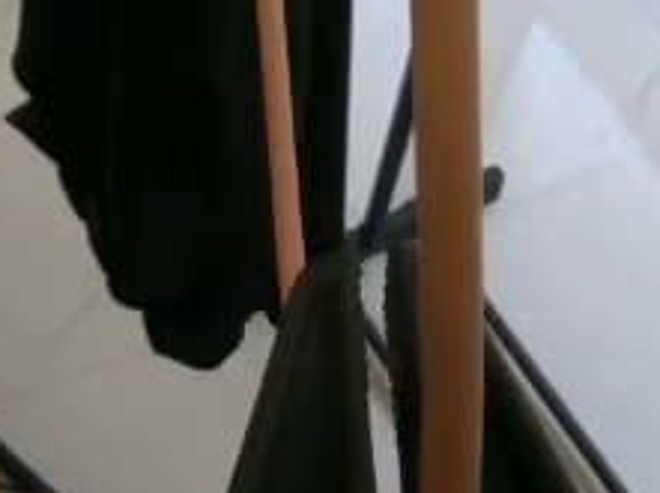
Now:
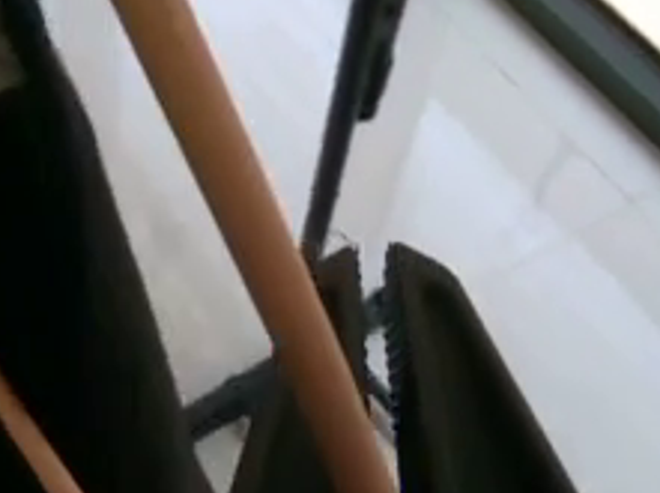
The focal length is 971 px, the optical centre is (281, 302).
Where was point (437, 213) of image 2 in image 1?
[537, 106]
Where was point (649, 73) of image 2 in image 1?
out of view
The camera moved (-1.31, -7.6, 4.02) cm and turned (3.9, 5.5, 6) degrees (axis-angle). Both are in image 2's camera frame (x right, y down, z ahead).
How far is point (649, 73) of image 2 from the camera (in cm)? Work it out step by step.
Match in image 1: out of view, so can't triangulate
Depth by eye: about 123.8 cm
